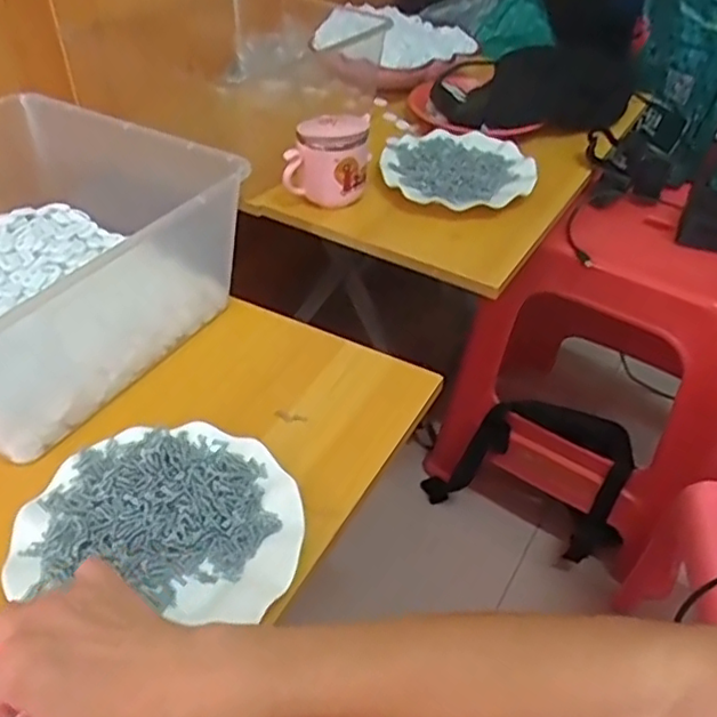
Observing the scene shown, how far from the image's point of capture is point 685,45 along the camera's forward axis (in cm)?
110.9

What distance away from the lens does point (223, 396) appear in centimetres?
60.3

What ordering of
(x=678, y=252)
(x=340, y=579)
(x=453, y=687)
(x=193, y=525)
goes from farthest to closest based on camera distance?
(x=340, y=579)
(x=678, y=252)
(x=193, y=525)
(x=453, y=687)

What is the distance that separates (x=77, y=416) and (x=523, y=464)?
25.06 inches

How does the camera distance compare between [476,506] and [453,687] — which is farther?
[476,506]

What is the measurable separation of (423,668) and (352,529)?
2.324 ft

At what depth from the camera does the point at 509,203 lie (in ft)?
2.54

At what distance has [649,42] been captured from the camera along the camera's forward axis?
46.91 inches

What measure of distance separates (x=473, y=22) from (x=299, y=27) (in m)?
0.44

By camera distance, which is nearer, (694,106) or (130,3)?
(130,3)

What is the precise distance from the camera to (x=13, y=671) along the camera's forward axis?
1.053ft

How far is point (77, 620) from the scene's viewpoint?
33.7 centimetres

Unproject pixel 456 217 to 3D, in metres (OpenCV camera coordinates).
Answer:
(0.107, -0.154, 0.770)

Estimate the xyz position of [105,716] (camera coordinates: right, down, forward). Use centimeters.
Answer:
(-11.1, 15.8, 31.0)

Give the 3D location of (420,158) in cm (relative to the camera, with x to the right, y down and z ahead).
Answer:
(7.5, -24.2, 85.1)

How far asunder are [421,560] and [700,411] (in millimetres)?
439

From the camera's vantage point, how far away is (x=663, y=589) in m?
0.94

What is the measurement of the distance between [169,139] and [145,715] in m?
0.47

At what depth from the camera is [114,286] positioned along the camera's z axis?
634 millimetres

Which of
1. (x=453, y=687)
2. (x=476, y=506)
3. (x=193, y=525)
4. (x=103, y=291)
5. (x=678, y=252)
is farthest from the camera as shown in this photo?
(x=476, y=506)

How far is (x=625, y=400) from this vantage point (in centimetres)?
125.1

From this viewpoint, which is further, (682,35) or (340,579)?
(682,35)

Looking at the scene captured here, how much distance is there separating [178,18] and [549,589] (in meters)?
0.92
